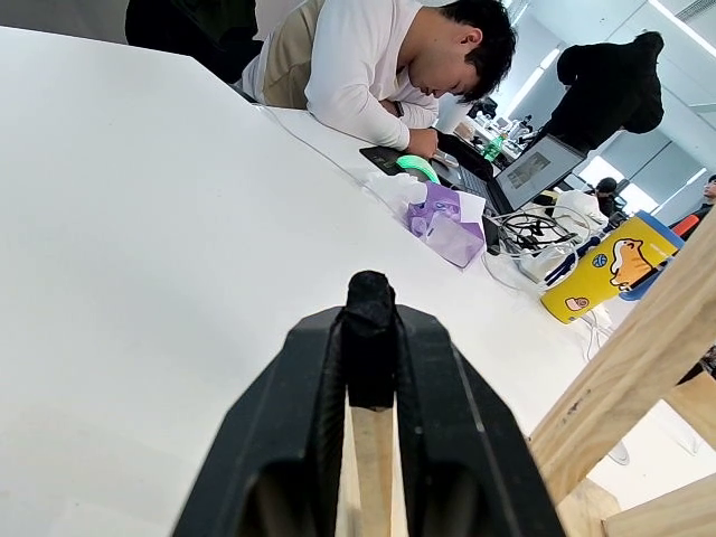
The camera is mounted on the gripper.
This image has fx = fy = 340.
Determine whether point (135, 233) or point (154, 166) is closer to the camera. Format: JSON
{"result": "point (135, 233)"}
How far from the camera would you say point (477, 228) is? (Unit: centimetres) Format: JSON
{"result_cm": 49.8}
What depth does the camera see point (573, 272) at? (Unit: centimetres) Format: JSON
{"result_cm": 59.9}
